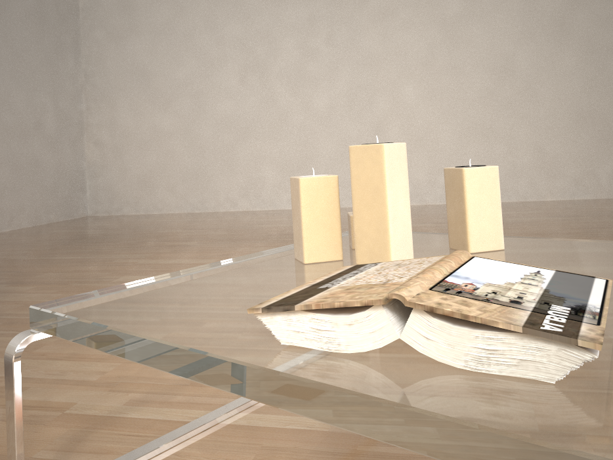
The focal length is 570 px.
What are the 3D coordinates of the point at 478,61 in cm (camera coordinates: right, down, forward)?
(129, -125, 416)

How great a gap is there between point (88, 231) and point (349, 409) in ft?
12.5

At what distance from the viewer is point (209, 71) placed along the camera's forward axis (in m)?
4.71

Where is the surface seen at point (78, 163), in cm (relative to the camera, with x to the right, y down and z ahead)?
(-201, -59, 502)

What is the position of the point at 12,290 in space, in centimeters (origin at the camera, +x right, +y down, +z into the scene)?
(-106, 21, 213)

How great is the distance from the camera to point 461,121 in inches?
167

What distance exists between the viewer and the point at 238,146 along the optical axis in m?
4.73

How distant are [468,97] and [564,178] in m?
0.89

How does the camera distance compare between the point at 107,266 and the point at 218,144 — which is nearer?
the point at 107,266

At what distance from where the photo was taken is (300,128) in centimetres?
457

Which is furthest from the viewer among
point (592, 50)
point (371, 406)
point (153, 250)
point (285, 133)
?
point (285, 133)

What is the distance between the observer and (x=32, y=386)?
47.1 inches

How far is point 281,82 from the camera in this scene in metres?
4.56

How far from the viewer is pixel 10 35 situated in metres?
4.17

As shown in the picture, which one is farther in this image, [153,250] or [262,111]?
[262,111]

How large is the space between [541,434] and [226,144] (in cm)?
454

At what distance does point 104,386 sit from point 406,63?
3.68 meters

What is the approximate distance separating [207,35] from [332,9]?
110cm

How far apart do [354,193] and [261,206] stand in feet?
12.8

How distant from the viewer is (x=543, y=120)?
13.5 feet

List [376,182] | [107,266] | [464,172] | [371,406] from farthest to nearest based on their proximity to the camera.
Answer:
1. [107,266]
2. [464,172]
3. [376,182]
4. [371,406]

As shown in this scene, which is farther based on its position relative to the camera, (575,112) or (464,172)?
(575,112)

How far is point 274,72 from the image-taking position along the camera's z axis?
4563 millimetres
